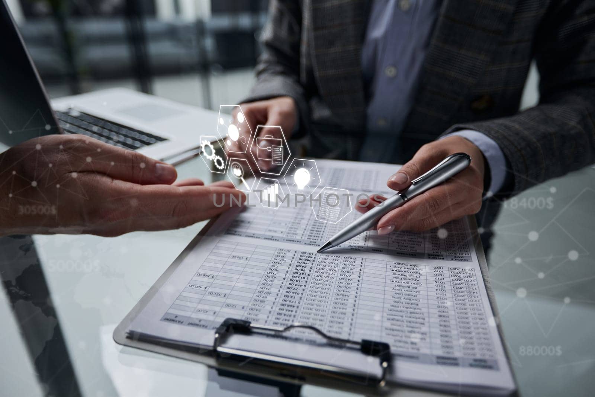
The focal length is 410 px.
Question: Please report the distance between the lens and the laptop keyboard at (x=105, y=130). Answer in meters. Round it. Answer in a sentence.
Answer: The distance from the camera to the laptop keyboard at (x=105, y=130) is 0.43 meters.

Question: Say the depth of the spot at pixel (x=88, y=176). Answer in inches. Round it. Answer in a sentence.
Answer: The camera sees the spot at pixel (x=88, y=176) at a depth of 14 inches.

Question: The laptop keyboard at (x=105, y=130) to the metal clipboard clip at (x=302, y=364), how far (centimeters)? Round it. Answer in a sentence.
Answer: The metal clipboard clip at (x=302, y=364) lies at a distance from the laptop keyboard at (x=105, y=130) of about 32 centimeters.

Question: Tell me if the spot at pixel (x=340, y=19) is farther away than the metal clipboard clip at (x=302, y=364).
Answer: yes

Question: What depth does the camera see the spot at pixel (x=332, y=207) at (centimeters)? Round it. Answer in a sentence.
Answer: Looking through the camera, the spot at pixel (x=332, y=207) is about 40 centimeters away.

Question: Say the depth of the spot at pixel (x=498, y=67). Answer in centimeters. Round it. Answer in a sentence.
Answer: The spot at pixel (x=498, y=67) sits 51 centimeters from the camera.

